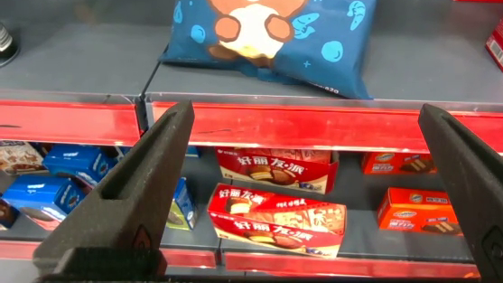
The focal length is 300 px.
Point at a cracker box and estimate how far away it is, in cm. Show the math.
Position in the image: (290, 223)
Edges: (208, 209), (343, 233)
Span in the image = √((343 − 208)² + (233 − 209)²) = 137 px
Actual span ≈ 22.5 cm
Distance = focal length × actual span ÷ span in the image = 300 × 22.5 ÷ 137 = 49.3 cm
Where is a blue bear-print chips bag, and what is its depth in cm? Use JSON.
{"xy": [274, 13], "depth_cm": 20.9}
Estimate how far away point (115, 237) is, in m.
0.064
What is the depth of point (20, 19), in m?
0.350
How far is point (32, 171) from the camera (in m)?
0.623
